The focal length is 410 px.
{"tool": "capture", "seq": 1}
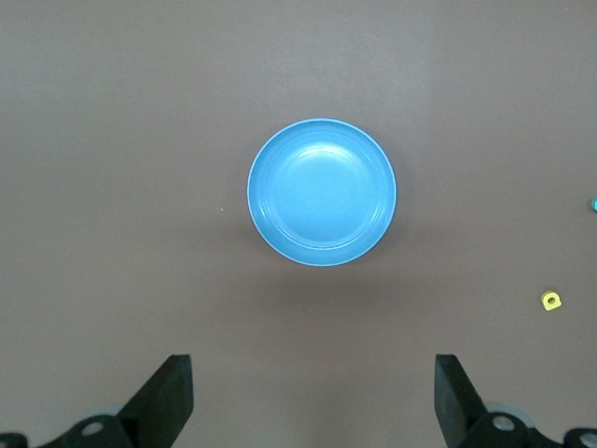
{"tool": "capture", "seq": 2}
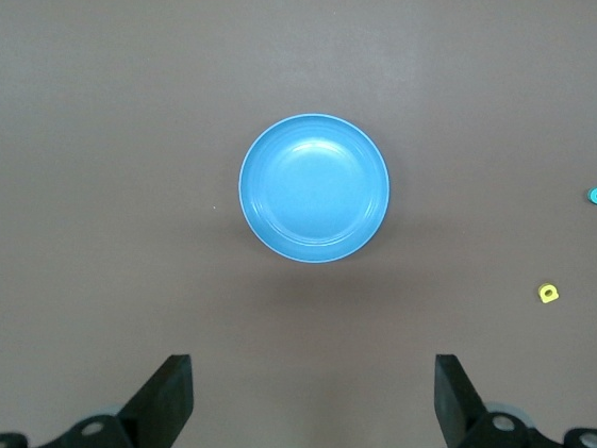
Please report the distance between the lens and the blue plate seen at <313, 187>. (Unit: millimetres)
556
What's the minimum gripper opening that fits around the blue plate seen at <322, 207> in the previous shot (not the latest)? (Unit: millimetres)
197
